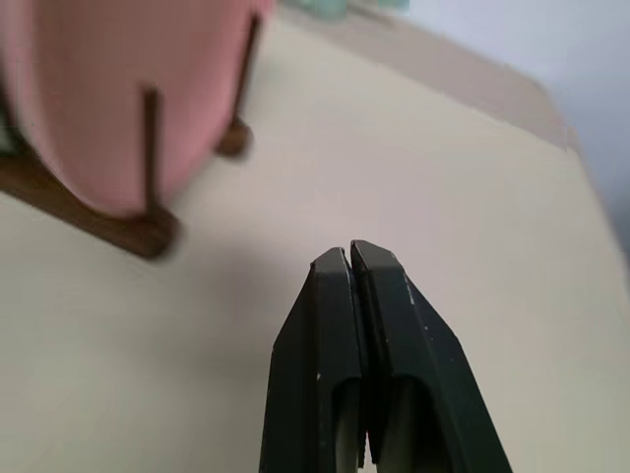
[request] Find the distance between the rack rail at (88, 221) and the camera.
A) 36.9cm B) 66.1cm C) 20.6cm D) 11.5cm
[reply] C) 20.6cm
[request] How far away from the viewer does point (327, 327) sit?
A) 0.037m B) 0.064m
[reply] B) 0.064m
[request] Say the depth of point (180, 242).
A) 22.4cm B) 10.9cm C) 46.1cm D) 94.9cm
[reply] A) 22.4cm
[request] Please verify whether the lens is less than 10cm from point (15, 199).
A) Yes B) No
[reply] B) No
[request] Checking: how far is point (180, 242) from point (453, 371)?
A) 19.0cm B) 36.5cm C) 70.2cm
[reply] A) 19.0cm
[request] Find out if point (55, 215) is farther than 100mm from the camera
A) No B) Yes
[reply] B) Yes
